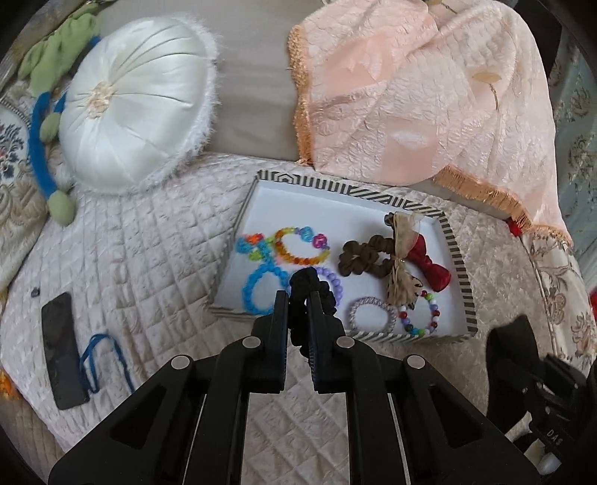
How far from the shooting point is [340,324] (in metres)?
0.093

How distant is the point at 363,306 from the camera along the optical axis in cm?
26.1

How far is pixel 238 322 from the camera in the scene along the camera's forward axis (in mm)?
237

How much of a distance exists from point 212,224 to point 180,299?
0.406 ft

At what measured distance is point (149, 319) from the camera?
219mm

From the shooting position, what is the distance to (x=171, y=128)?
29.2 centimetres

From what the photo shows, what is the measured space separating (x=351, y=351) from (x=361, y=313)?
0.644 ft

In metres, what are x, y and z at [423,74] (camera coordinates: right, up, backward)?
(0.246, 0.328, -0.300)

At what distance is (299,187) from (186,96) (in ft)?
0.794

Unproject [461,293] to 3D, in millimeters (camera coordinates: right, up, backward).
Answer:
(242, -72, -267)

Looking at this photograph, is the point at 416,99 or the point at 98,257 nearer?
the point at 98,257

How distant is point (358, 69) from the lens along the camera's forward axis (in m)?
0.296

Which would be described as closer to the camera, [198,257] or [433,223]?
[198,257]

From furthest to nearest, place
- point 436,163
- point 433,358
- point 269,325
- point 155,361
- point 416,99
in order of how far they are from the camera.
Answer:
point 436,163 → point 416,99 → point 433,358 → point 155,361 → point 269,325

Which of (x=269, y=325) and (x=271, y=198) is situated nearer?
(x=269, y=325)

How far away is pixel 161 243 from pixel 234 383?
28.8 cm

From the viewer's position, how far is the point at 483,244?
37.2 cm

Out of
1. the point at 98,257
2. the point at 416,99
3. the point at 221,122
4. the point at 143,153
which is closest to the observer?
the point at 98,257

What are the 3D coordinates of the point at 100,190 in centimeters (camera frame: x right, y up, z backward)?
(-36.9, 10.3, -31.1)

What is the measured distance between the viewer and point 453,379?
206 mm

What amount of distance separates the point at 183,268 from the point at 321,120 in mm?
333

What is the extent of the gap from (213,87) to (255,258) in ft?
0.989

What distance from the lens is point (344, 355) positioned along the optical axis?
0.073 m
